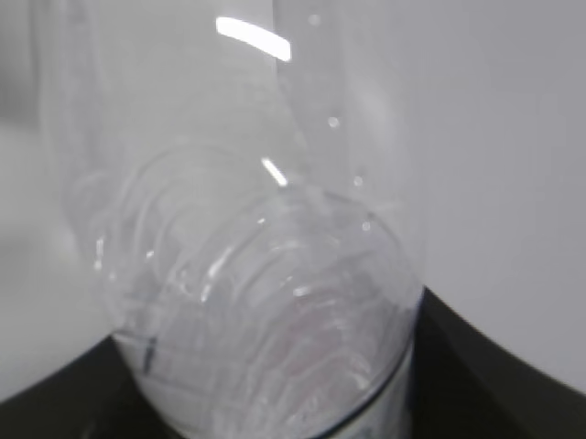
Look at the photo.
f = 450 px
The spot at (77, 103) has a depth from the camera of 0.234 metres.
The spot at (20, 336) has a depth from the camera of 0.203 metres.
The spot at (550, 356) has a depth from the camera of 0.273 metres.
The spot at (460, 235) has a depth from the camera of 0.301 metres.
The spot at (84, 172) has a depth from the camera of 0.232 metres.
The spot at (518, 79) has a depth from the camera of 0.283 metres.
